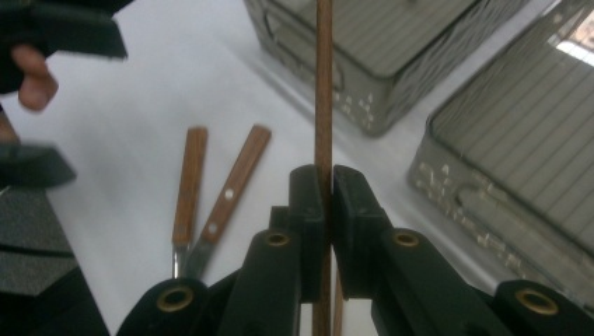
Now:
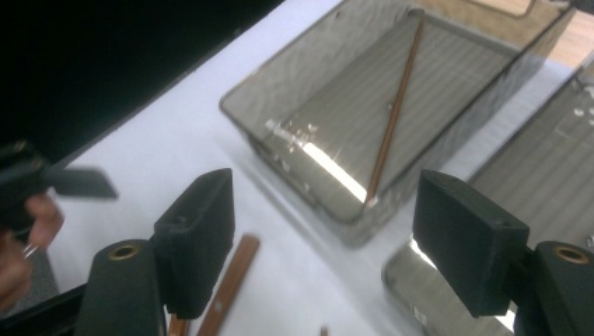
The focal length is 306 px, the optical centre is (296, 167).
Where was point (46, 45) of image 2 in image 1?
out of view
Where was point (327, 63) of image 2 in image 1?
out of view
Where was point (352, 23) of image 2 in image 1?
out of view
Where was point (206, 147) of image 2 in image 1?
[206, 43]
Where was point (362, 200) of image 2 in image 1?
hidden
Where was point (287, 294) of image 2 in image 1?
hidden
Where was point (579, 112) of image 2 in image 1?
out of view
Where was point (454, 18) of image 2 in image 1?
out of view
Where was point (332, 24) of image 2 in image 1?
out of view
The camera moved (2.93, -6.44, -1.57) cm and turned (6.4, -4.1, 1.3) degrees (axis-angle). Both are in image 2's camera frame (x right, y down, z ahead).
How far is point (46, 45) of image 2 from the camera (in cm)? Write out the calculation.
Same point in image 1: out of view, so can't triangulate
Depth ≈ 90.0 cm
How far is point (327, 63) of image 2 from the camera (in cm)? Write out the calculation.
Same point in image 1: out of view, so can't triangulate
Depth ≈ 31.7 cm
